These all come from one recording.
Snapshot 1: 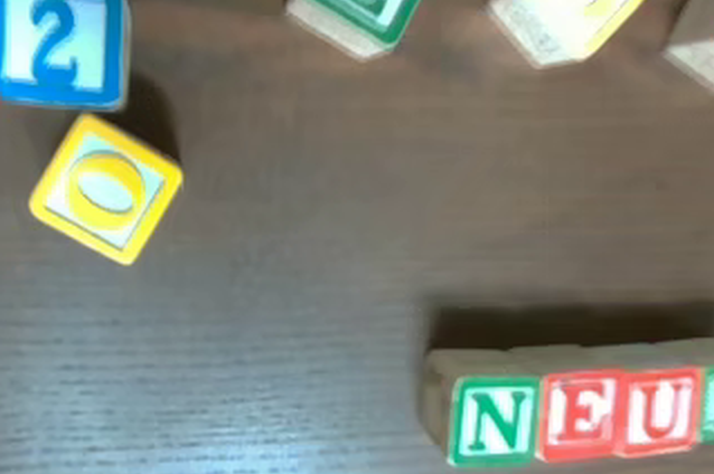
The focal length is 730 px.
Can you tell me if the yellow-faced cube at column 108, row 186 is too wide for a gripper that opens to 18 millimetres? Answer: Yes.
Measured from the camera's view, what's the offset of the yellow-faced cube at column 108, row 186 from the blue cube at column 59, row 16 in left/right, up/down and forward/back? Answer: 9 millimetres right, 41 millimetres down, 10 millimetres forward.
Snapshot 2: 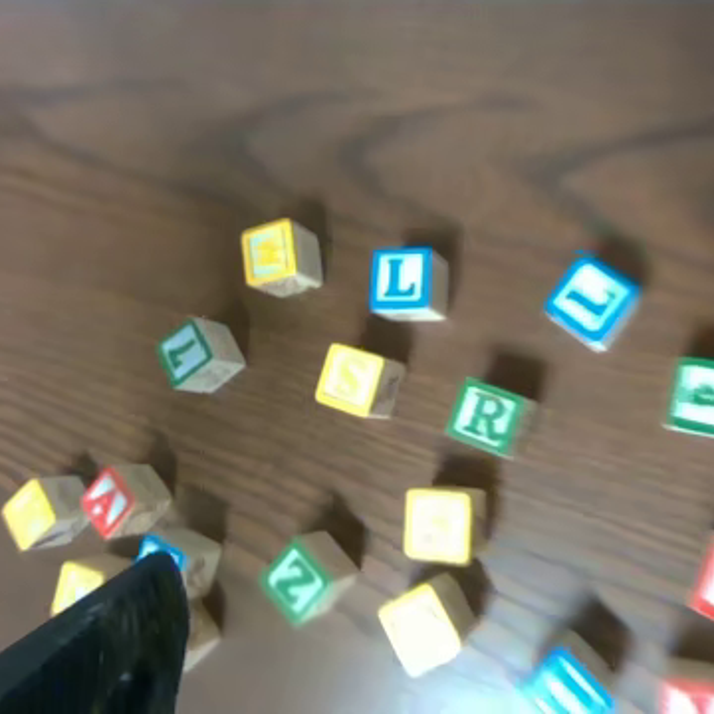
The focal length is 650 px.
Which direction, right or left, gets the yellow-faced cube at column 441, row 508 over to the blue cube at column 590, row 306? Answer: Right.
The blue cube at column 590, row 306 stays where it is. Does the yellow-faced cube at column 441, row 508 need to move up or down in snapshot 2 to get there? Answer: Up.
